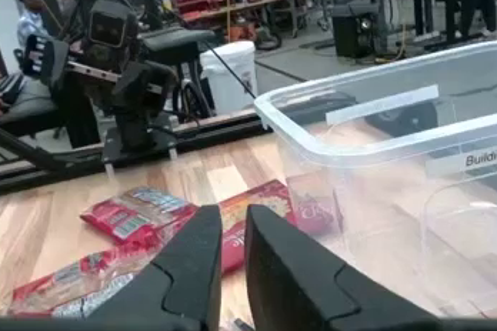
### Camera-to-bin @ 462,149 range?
About 0.270 metres.

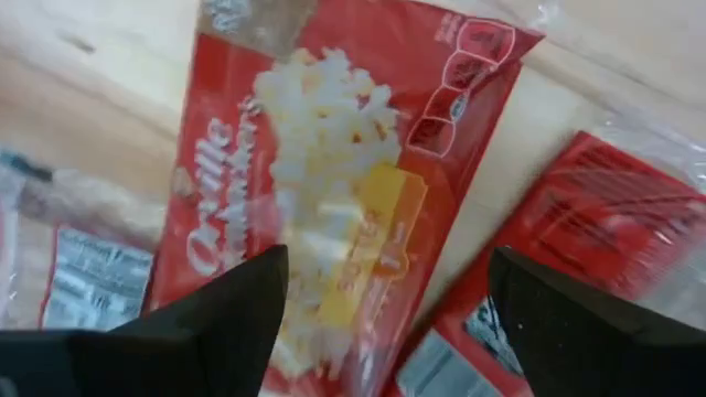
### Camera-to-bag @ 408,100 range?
About 0.110 metres.

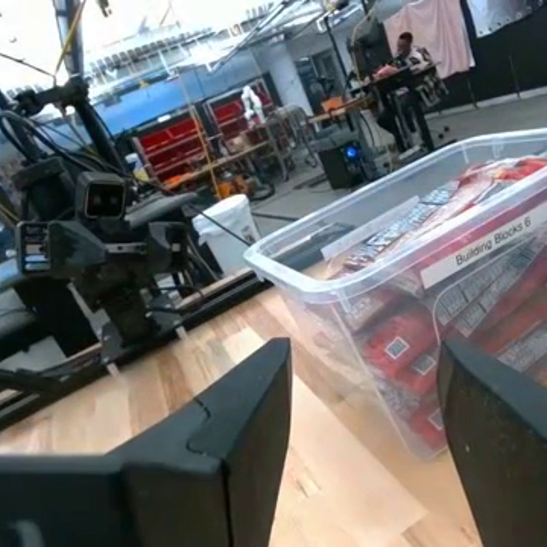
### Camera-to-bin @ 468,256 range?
About 0.304 metres.

